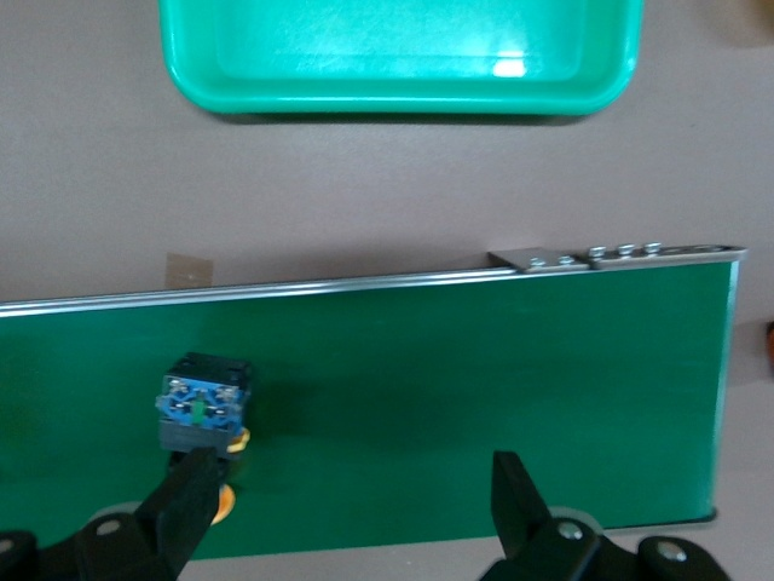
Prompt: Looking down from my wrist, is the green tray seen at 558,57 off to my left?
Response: No

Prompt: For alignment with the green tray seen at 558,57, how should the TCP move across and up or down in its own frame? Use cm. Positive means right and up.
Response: [11.0, 18.3]

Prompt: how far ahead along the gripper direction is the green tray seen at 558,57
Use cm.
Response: 12.7

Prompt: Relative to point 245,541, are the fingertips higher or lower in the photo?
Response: Higher

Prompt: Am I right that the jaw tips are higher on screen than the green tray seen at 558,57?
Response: No

